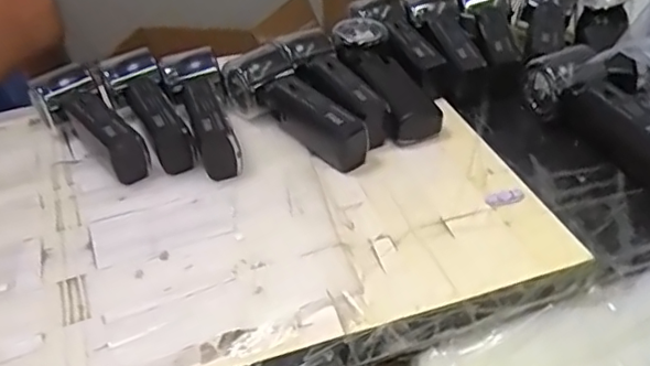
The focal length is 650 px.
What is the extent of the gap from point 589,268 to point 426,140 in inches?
7.46

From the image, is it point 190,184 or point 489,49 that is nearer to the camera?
point 190,184

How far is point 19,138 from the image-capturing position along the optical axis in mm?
624

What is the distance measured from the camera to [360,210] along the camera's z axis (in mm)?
510

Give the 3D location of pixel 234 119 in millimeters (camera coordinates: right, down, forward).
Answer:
(-84, -59, 600)

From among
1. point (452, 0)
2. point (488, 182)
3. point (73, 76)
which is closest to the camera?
point (488, 182)

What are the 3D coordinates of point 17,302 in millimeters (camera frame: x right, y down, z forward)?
(-213, 83, 446)

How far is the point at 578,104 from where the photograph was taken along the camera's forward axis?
1.802 feet

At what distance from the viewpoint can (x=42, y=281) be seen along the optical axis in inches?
18.16

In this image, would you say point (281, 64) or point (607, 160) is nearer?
point (607, 160)

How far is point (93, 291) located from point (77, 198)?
0.375 feet

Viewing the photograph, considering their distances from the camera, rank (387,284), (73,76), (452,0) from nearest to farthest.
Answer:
1. (387,284)
2. (73,76)
3. (452,0)

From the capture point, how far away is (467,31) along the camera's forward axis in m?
0.681

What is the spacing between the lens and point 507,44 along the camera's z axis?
619mm

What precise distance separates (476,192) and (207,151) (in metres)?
0.220

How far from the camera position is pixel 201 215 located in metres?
0.503

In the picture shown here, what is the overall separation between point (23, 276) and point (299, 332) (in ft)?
0.688

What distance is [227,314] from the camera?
42.1 centimetres

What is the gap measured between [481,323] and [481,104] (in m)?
0.278

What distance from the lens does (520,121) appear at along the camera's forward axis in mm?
617

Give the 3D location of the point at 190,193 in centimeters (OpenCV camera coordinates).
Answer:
(-11.1, 0.9, 53.1)

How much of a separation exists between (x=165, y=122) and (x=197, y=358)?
0.219 m

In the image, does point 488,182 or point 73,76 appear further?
point 73,76
